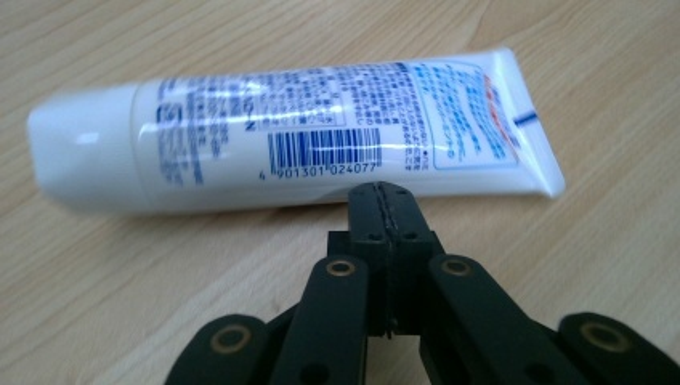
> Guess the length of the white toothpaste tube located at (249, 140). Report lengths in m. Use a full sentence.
Tip to tip, the white toothpaste tube located at (249, 140) measures about 0.159 m.
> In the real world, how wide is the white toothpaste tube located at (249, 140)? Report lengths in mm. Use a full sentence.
The white toothpaste tube located at (249, 140) is approximately 44 mm in width.
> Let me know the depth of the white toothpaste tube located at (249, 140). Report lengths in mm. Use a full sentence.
In camera coordinates, the white toothpaste tube located at (249, 140) has a depth of 102 mm.
